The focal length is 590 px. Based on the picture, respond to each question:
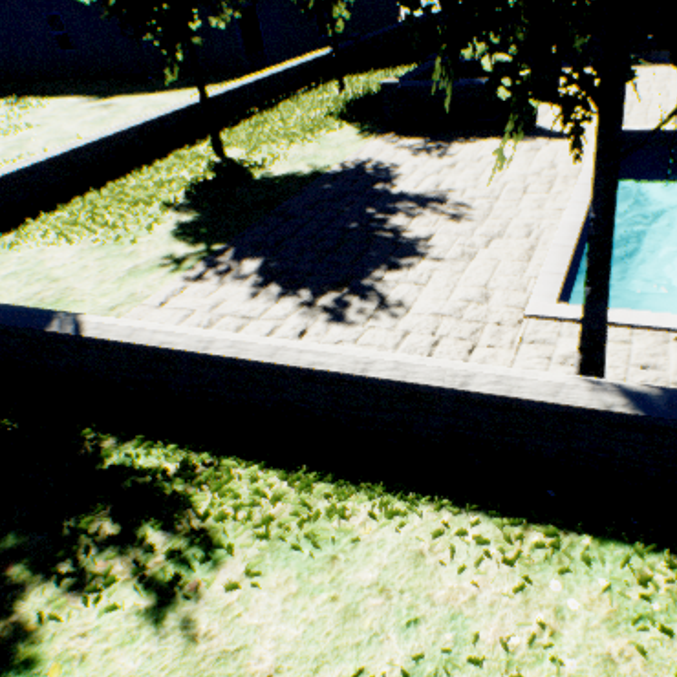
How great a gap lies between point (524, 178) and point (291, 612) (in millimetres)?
8740

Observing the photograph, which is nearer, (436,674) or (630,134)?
(436,674)

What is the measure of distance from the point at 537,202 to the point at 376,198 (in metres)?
2.79

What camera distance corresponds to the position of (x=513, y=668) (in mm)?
3207

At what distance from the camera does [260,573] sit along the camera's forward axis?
4133 mm

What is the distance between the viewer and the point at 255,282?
8.26 meters

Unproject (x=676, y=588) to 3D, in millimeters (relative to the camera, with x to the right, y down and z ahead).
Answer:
(2167, 1606, 3397)

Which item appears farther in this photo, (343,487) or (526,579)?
(343,487)

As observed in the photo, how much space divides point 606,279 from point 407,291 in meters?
3.16

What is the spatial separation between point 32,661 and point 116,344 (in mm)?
2770

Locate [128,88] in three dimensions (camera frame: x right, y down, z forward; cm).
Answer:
(-798, -968, 2517)

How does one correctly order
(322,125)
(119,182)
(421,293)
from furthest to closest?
(322,125) > (119,182) > (421,293)

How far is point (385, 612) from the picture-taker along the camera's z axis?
3.70 metres

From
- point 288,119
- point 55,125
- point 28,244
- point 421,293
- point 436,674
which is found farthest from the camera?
point 55,125

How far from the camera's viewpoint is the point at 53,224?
11.5m

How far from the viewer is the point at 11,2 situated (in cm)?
2990

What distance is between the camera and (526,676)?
3157 millimetres

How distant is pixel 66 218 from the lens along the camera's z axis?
11675 mm

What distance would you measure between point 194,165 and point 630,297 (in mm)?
9746

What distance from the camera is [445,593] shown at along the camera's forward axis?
3.72 m

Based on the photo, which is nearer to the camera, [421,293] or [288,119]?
[421,293]

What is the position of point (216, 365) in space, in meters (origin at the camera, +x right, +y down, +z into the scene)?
(-1.05, 0.25, 5.42)

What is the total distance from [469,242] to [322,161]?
553cm
